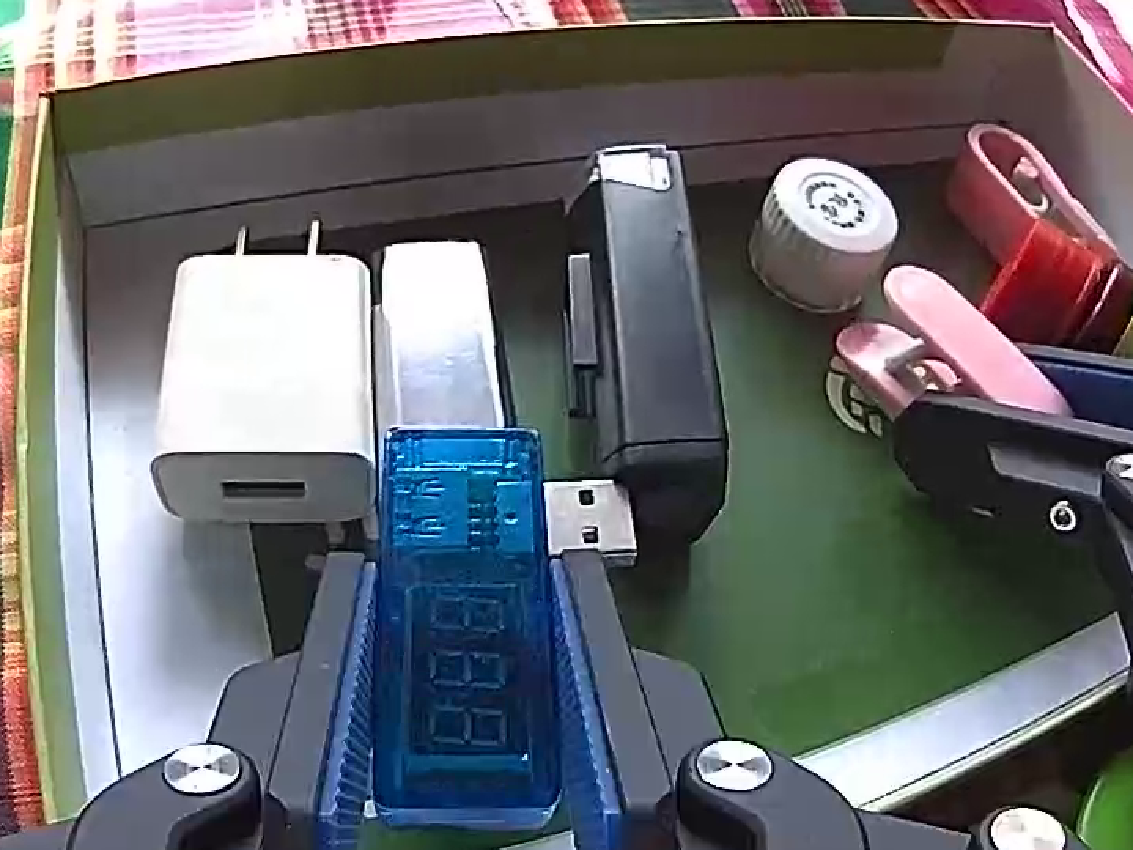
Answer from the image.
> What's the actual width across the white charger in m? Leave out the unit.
0.032
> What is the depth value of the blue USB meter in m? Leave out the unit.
0.108
